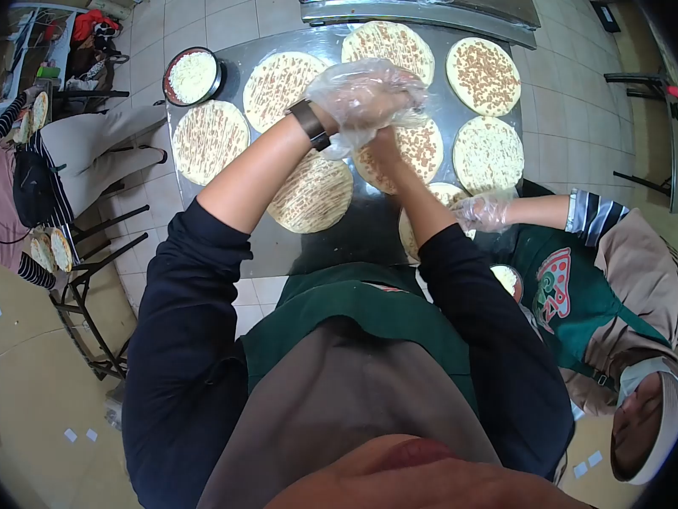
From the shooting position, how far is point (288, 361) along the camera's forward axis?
16.2 centimetres

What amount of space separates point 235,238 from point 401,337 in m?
0.198

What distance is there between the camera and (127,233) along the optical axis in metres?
1.382

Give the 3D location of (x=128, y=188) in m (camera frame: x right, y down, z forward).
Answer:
(-1.392, -0.434, 1.263)

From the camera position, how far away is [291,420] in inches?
5.53

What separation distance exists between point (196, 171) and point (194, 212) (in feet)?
1.201

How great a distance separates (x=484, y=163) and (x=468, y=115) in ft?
0.392

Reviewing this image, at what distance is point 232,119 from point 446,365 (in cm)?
58.3

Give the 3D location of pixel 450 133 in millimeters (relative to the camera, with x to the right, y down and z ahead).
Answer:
(258, -274, 510)

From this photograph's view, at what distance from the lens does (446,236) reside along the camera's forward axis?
38.6 cm

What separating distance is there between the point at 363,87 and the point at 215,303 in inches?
9.75

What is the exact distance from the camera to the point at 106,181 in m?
0.652

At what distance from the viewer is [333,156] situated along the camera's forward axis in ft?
1.708

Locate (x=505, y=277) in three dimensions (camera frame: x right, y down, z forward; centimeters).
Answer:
(40.0, 5.6, 52.9)

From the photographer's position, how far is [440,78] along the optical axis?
17.82 inches

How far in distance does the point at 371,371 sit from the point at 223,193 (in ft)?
0.666

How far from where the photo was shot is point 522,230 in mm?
582

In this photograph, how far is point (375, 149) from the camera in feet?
1.297
